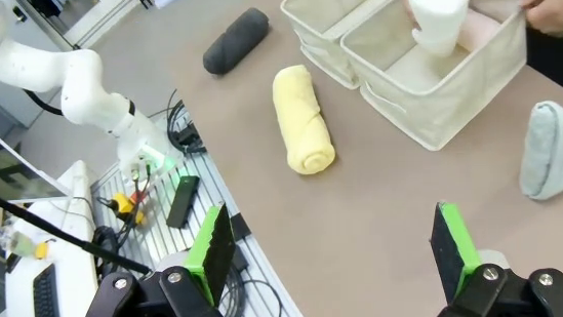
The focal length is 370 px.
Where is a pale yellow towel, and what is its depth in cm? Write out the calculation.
Pixel: (311, 154)
Edges: (280, 127), (319, 114)
Size in the image = √((319 − 280)² + (127 − 114)²) = 41 px
Actual size ≈ 7.6 cm
Distance = focal length × actual size / size in the image = 370 × 7.6 / 41 = 68.6 cm
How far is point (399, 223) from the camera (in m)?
0.57
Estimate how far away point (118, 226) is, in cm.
96.0
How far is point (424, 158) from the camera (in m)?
0.62
